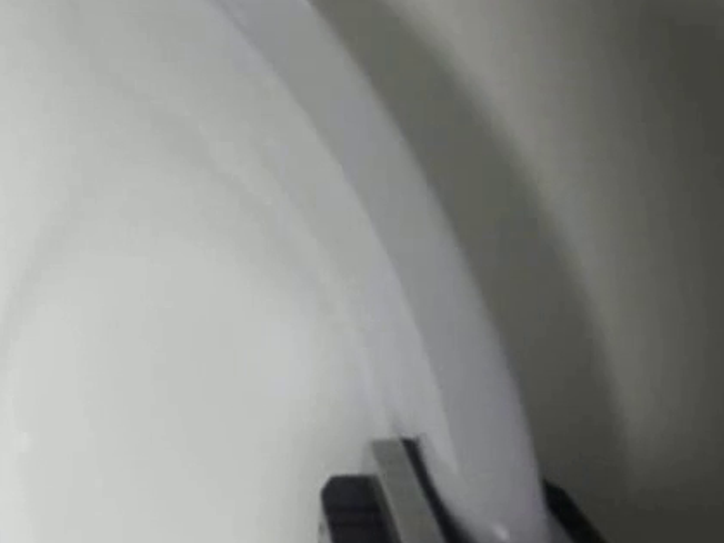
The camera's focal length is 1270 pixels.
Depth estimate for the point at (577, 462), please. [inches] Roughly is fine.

Close to 7 inches.

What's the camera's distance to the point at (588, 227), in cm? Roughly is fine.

The point at (588, 227) sits about 18 centimetres away.

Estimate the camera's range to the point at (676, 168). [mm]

I'd say 171 millimetres.

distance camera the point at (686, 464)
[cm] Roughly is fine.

Its depth is about 17 centimetres.

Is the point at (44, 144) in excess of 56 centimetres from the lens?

no

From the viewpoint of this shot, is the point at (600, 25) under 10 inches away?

yes

